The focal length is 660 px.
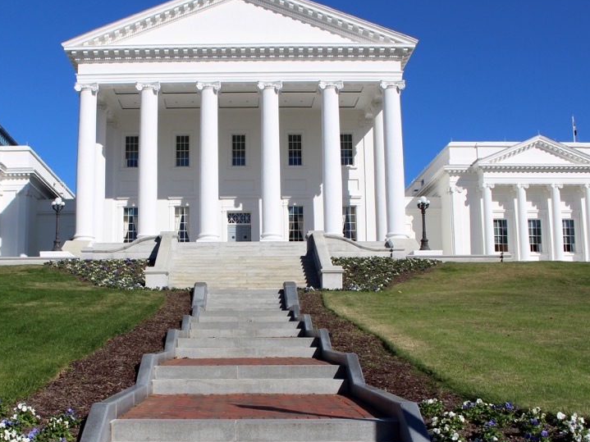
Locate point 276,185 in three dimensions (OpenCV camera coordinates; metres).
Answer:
(-1.04, -1.87, 35.59)

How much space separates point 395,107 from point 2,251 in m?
26.5

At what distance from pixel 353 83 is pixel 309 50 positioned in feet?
9.76

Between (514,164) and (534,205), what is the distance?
11.6 ft

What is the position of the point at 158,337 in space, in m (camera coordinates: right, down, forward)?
(-2.87, 2.46, 13.70)

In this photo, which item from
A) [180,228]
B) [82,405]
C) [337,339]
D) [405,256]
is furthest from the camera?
[180,228]

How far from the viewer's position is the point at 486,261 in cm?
3339

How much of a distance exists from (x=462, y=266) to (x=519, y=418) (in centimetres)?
2099

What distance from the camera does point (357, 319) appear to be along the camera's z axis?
16.0m

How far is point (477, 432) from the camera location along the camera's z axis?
8.05m

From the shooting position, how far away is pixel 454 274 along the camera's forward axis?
27.0 meters

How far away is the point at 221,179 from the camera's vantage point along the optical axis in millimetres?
40516

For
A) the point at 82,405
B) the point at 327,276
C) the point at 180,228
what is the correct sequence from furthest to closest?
the point at 180,228 > the point at 327,276 > the point at 82,405

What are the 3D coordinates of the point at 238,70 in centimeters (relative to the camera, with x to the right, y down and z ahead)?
(-314, -826, 3668)

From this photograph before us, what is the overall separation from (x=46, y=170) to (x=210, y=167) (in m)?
21.9

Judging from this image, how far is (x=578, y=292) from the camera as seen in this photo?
2305 cm

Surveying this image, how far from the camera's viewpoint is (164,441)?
311 inches

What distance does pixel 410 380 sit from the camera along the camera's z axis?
34.4 ft

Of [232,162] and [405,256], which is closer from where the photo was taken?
[405,256]

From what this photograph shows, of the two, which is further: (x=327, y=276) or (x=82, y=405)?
(x=327, y=276)

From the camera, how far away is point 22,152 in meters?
45.4

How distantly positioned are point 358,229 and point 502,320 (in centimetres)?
2574

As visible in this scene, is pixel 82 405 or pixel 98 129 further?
pixel 98 129
